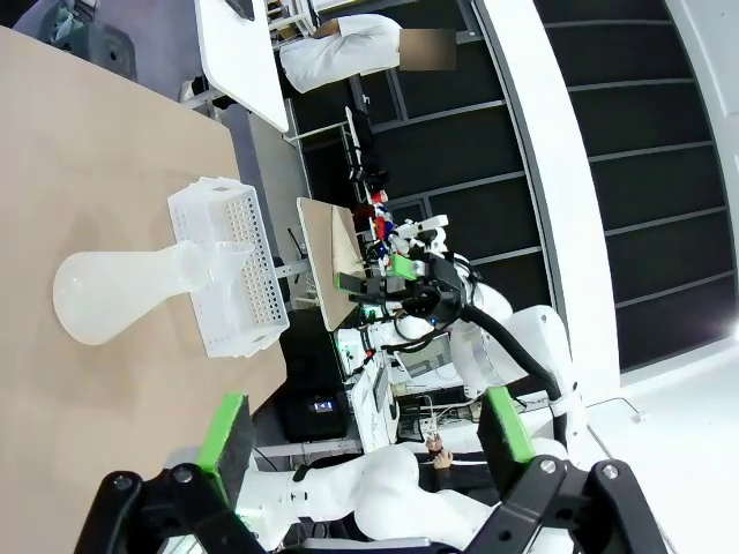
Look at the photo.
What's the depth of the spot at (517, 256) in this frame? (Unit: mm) 4469 millimetres.
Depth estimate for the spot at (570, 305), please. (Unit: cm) 413.6 centimetres.
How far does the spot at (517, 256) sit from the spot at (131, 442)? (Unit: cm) 452.8 centimetres.
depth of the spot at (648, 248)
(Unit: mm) 3919 millimetres.
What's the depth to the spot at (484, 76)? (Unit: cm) 423.7 centimetres.
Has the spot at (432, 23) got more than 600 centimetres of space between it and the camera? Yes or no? No.
